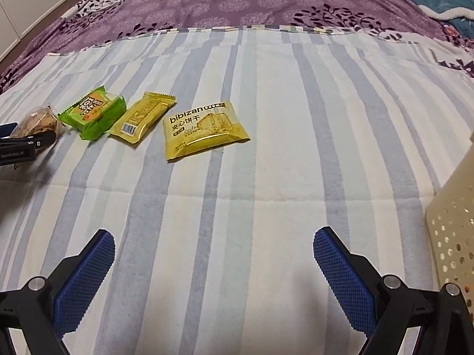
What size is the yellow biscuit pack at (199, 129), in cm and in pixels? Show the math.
Real span: about 7.5 cm
Edge pixels: (165, 139), (238, 119)
Span in the image = sqrt((238 - 165)^2 + (139 - 119)^2) = 76 px
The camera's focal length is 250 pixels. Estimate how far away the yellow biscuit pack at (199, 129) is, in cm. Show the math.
Depth = focal length * real span / span in the image = 250 * 7.5 / 76 = 24.7 cm
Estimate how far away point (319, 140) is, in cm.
21.8
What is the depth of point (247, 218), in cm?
18.6
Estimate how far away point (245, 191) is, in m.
0.20
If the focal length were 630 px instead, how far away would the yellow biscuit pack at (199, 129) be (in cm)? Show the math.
Depth = focal length * real span / span in the image = 630 * 7.5 / 76 = 62.2 cm
